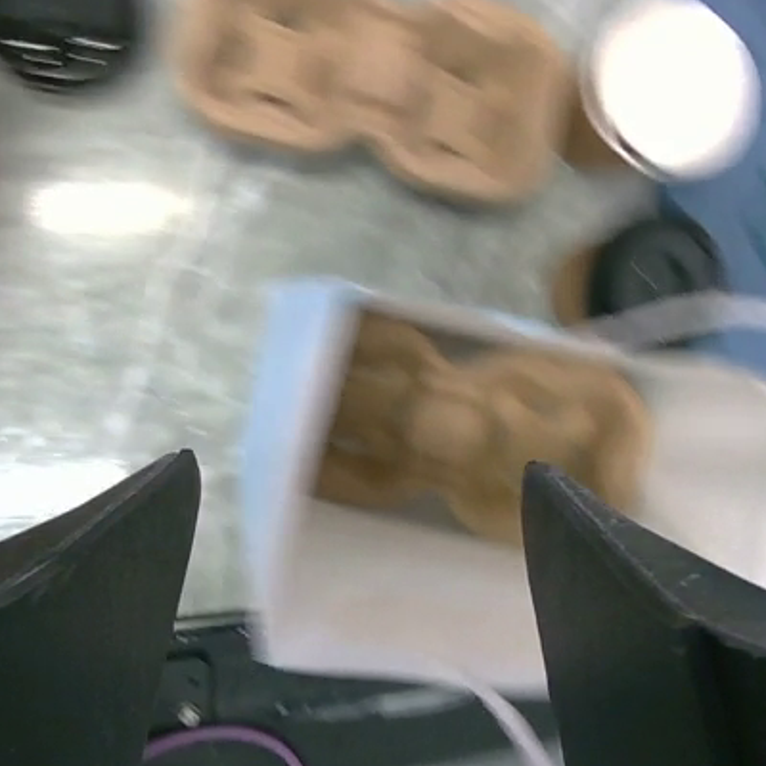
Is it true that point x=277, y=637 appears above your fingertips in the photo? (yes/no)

no

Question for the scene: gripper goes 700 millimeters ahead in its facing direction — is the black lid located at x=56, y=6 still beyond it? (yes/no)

no

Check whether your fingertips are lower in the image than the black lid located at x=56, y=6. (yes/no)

yes

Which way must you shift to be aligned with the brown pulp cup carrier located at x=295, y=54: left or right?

left

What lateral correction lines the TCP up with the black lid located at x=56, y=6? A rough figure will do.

18 centimeters to the left

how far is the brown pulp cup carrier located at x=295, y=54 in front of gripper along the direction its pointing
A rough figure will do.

34 centimeters

